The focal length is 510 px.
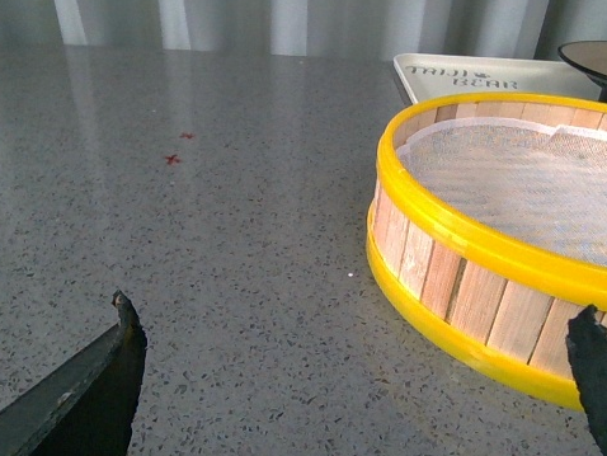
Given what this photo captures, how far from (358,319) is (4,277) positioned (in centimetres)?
18.9

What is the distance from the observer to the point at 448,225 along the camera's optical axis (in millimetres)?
212

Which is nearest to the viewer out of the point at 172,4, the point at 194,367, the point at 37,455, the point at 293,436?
the point at 37,455

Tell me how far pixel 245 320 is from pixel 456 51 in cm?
60.7

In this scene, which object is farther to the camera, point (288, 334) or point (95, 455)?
point (288, 334)

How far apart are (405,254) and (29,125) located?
373 mm

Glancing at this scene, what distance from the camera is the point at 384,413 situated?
20.6 cm

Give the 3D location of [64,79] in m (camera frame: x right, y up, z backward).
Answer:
(-0.268, 0.167, -0.566)

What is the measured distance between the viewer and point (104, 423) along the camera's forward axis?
82 millimetres

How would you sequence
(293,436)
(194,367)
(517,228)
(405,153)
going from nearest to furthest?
(293,436) < (194,367) < (517,228) < (405,153)

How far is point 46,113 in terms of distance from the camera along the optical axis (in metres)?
0.48

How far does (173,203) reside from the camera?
343 millimetres

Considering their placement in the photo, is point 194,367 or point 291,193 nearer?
point 194,367

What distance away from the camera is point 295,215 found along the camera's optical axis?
33.6 cm

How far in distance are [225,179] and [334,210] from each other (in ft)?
0.29

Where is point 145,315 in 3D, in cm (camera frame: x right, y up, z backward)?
(-7.8, -4.3, -24.9)

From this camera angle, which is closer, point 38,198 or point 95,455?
point 95,455

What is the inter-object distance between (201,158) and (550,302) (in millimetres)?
288

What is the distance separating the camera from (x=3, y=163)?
15.15 inches

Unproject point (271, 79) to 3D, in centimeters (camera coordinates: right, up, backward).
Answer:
(-3.8, 17.6, -59.9)

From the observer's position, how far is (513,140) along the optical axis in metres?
0.36

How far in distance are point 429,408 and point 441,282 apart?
54 millimetres

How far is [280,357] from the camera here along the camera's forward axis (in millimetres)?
230
